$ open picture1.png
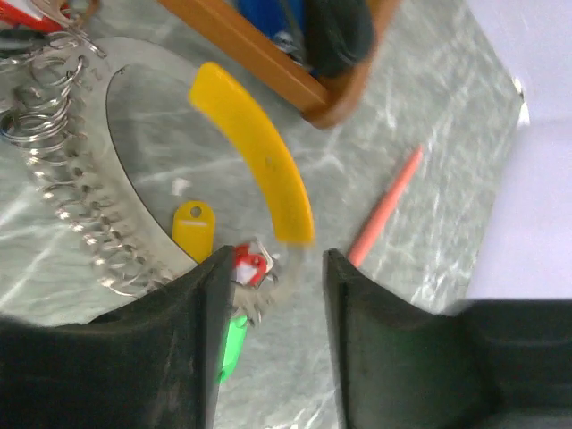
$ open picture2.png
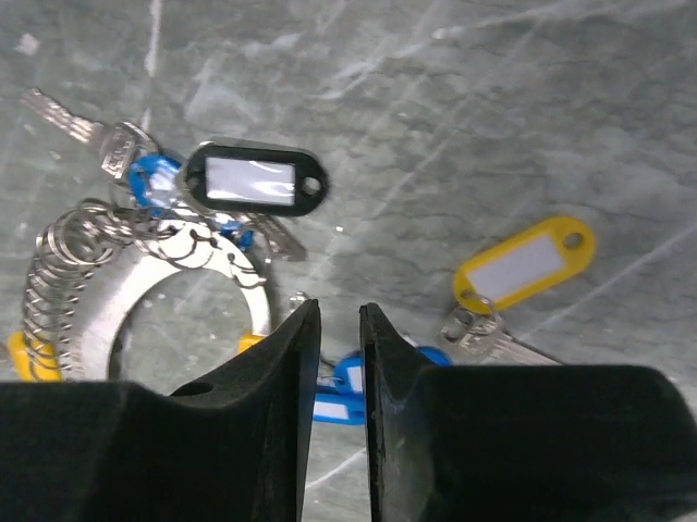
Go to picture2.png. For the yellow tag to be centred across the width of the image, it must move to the left.
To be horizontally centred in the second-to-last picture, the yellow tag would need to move right.
